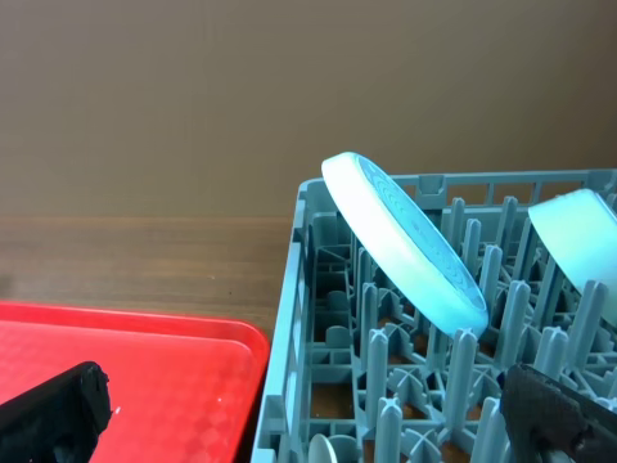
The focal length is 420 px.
Which object has the greater depth, the spot at pixel 310,77 or the spot at pixel 328,263? Answer in a sentence.
Of the spot at pixel 310,77 and the spot at pixel 328,263, the more distant from the viewpoint is the spot at pixel 310,77.
Which one's further back, the spot at pixel 311,229 or the spot at pixel 295,394? Answer in a sentence.
Comparing the spot at pixel 311,229 with the spot at pixel 295,394, the object at greater depth is the spot at pixel 311,229.
Tell me the distance from the viewpoint to the spot at pixel 321,41. Answer in a sentence.
The camera is separated from the spot at pixel 321,41 by 536 mm.
For this image, determine the depth of the spot at pixel 117,282. Answer in a sentence.
The spot at pixel 117,282 appears at a camera distance of 500 mm.
Is the spot at pixel 611,22 out past 310 mm from the camera?
yes
Based on this photo, what's the distance between the spot at pixel 321,41 and the spot at pixel 328,263? Answer in a sentence.
In the real scene, the spot at pixel 321,41 and the spot at pixel 328,263 are separated by 287 mm, point to point.
